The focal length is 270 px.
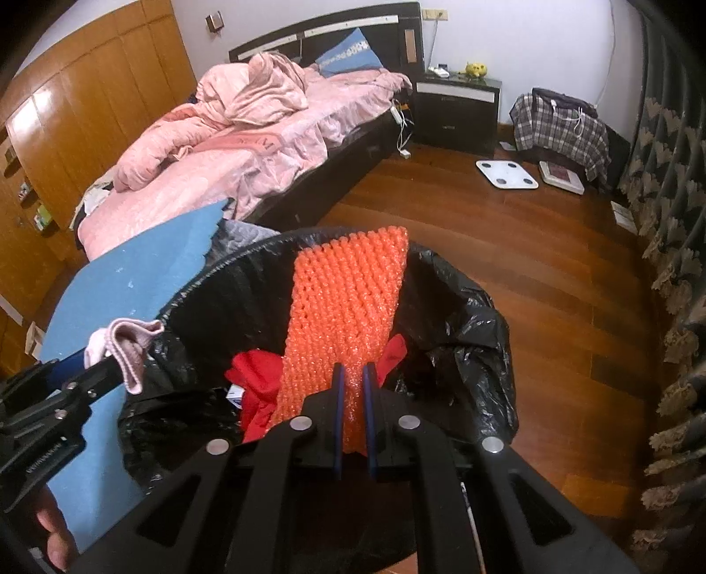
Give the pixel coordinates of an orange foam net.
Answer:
(348, 300)

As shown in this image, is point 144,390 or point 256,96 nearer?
point 144,390

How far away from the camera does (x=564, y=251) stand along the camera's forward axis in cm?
85.6

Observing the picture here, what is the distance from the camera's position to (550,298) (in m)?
0.76

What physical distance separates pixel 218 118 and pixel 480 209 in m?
1.28

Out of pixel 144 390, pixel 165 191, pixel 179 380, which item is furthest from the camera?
pixel 165 191

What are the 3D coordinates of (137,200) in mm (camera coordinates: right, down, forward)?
(-807, -375, 720)

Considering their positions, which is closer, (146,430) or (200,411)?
(146,430)

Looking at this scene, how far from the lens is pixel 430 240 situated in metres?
1.00

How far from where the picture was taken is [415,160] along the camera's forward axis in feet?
4.50

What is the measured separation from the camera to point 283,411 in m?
0.15

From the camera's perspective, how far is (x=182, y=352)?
25.1 centimetres

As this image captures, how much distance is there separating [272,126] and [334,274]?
975 millimetres

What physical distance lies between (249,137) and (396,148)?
37.92 inches

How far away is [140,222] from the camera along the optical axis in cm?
59.3

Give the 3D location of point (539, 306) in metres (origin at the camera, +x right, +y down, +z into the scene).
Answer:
(0.622, 0.018, 0.749)

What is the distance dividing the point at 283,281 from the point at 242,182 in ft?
2.02

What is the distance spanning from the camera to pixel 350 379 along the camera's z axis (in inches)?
5.01
